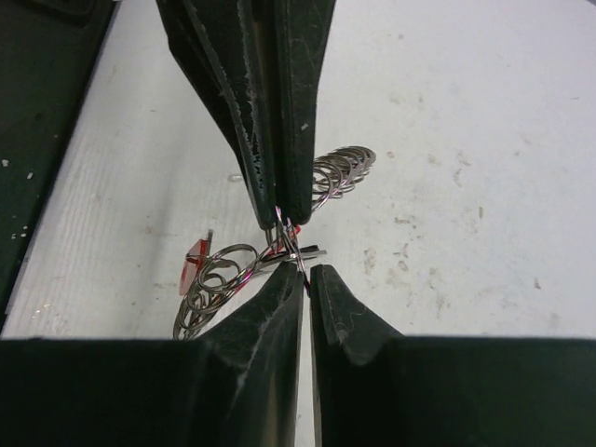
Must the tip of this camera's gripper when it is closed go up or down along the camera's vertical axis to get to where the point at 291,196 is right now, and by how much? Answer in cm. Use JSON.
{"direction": "up", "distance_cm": 2.6}

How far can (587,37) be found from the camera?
55.0 cm

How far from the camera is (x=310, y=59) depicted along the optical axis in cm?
10.0

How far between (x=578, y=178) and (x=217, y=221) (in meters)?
0.428

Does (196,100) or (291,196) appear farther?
(196,100)

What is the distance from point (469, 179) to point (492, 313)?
12.9cm

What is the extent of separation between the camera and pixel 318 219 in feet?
1.036

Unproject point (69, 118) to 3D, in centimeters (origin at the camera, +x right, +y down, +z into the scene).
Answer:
(-14.9, -6.8, 26.7)

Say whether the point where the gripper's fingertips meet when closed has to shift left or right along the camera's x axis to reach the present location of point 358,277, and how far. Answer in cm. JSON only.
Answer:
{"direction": "right", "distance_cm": 4.5}

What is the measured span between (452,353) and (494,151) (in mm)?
435

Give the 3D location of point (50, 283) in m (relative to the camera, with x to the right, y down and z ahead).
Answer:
(-0.144, 0.035, 0.239)

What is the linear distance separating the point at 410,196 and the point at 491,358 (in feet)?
1.101

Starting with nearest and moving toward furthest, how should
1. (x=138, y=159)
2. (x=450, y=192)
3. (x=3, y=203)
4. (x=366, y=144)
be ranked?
(x=3, y=203) → (x=138, y=159) → (x=366, y=144) → (x=450, y=192)

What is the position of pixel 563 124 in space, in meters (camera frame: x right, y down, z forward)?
(0.324, -0.121, 0.475)

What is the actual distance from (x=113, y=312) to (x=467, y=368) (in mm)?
252

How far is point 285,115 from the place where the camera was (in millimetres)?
105

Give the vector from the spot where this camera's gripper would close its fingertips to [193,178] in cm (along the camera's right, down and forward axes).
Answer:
(-7.6, -5.0, 13.8)

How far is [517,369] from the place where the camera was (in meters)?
0.032

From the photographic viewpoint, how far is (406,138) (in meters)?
0.372

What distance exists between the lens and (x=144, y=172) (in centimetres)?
27.5

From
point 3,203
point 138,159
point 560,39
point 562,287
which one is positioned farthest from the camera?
point 560,39

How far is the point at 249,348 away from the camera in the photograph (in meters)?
0.072

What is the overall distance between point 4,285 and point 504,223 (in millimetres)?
406

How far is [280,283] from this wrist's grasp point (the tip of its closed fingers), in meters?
0.033

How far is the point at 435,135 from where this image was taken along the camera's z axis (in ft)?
1.270

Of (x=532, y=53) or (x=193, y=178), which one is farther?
(x=532, y=53)

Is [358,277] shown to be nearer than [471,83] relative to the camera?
Yes
